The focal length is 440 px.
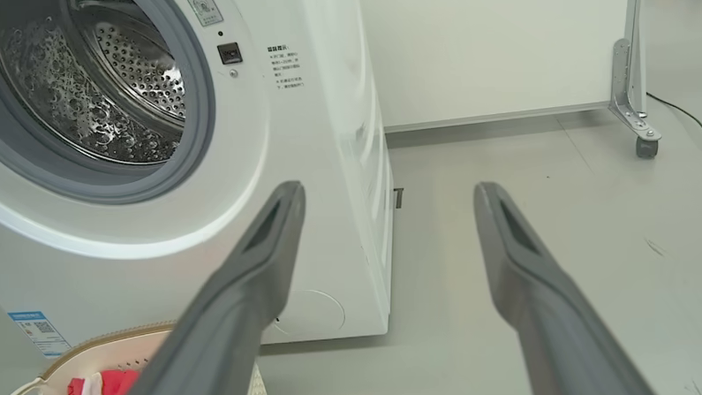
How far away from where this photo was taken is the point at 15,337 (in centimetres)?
81.5

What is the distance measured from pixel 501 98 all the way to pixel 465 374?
2.202 feet

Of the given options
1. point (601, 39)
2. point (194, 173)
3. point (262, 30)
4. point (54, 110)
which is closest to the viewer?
point (262, 30)

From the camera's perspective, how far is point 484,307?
666 millimetres

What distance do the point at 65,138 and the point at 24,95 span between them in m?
0.072

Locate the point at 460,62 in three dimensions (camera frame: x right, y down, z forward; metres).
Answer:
(0.256, -0.314, 0.969)

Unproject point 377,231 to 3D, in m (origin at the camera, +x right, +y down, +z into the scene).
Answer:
(0.040, 0.049, 0.647)

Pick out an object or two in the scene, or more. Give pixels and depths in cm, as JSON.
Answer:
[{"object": "cream basket", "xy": [25, 390], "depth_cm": 51.9}]

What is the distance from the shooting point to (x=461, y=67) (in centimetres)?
97.8

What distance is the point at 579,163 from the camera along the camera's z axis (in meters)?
0.925

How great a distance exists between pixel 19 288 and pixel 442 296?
2.024ft

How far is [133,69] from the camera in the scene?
0.789 m

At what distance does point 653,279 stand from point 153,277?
2.373 ft

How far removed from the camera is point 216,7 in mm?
402

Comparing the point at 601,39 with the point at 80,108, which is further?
the point at 601,39

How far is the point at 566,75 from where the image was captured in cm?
95.9

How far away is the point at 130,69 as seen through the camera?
79.0cm

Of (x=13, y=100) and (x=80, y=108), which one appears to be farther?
(x=80, y=108)
